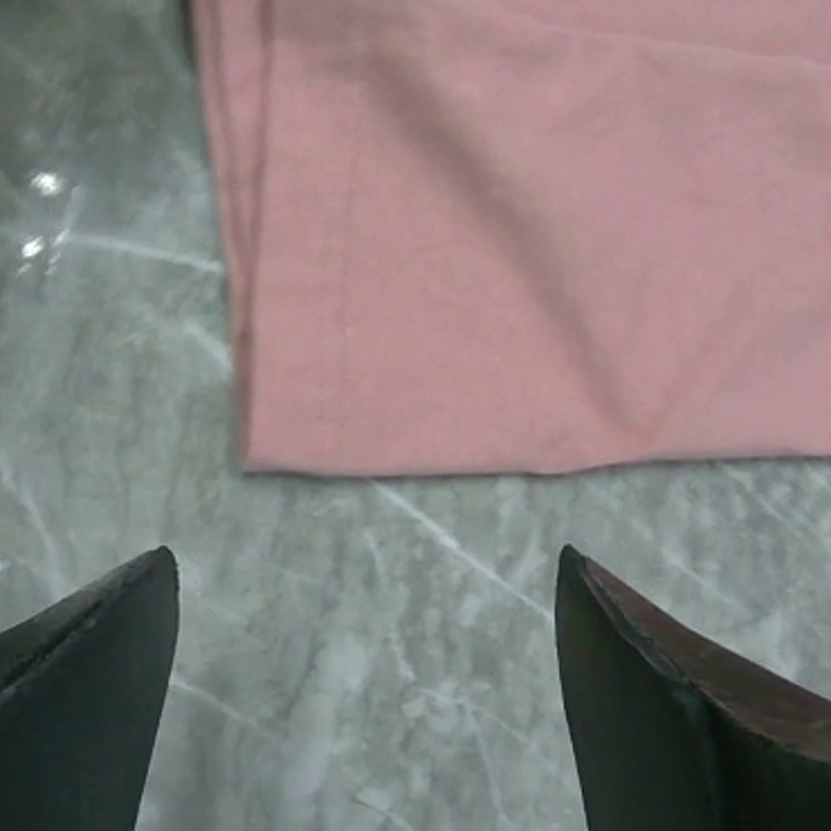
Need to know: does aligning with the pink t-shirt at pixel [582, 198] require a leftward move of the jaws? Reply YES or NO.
NO
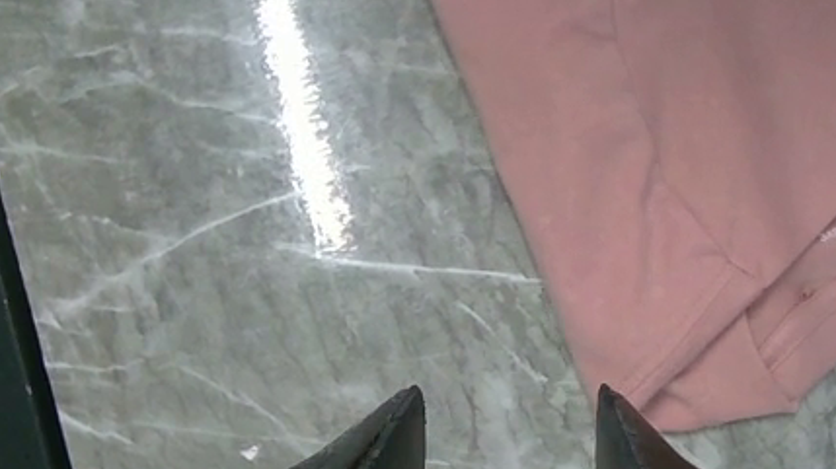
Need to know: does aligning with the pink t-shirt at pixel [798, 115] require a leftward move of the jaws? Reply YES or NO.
NO
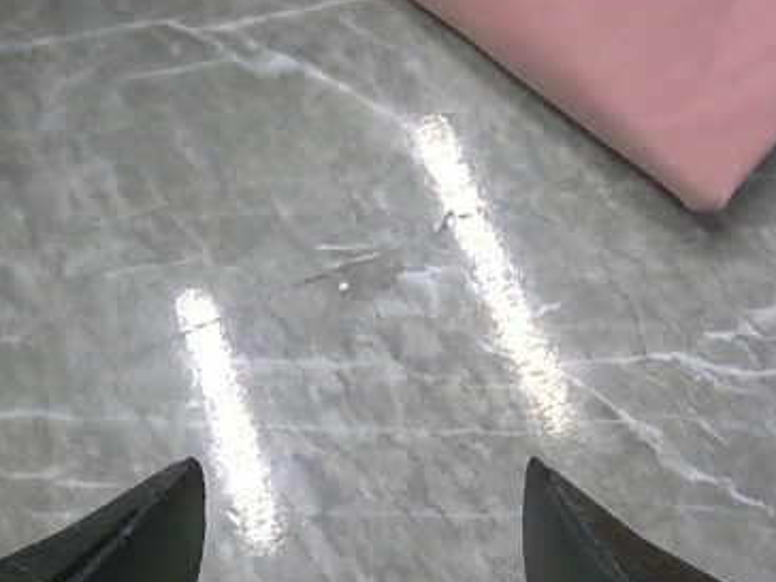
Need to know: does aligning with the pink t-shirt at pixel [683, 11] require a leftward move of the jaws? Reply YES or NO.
NO
